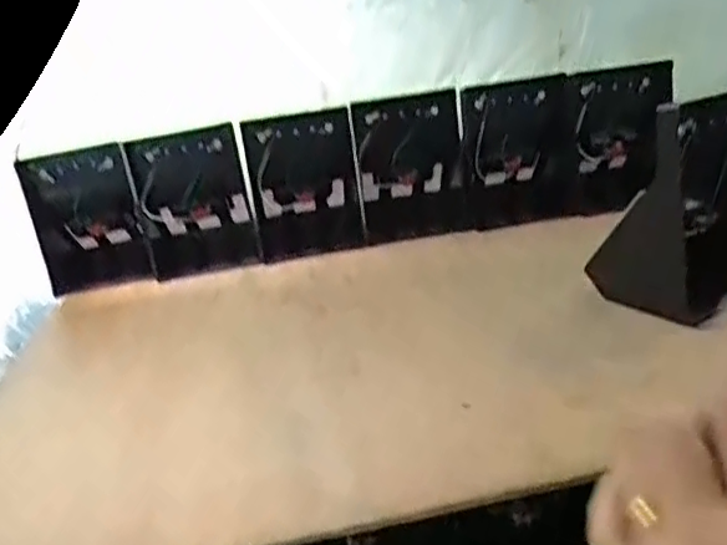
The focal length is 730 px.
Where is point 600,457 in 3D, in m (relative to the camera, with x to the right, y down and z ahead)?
(0.108, 0.084, 0.333)

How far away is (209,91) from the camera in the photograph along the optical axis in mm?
904

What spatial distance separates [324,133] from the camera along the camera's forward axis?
0.643 m

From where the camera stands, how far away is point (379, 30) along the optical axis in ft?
2.669

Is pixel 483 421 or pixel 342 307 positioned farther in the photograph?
pixel 342 307

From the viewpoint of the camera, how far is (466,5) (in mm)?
729

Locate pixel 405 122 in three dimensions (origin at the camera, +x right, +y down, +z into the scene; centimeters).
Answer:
(3.7, -13.4, 65.2)

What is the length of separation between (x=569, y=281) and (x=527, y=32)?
297 mm

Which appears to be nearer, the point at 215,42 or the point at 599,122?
the point at 599,122

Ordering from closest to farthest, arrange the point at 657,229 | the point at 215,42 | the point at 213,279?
the point at 657,229 → the point at 213,279 → the point at 215,42

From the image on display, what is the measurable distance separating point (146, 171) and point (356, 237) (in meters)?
0.208

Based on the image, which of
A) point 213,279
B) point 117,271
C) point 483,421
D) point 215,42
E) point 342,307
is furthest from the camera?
point 215,42

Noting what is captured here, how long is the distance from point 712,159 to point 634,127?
191mm

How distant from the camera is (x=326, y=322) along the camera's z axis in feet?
1.681

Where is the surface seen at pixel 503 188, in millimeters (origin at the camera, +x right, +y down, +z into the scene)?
(138, -83, 719)

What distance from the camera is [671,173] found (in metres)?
0.425

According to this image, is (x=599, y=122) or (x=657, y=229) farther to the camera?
(x=599, y=122)

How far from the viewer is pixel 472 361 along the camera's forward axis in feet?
1.490

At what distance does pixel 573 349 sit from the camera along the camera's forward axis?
450 millimetres

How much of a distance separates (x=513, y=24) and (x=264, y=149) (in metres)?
0.275

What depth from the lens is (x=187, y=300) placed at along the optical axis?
0.592 m

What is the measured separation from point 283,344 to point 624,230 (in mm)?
246

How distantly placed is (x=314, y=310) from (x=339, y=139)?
0.184 m
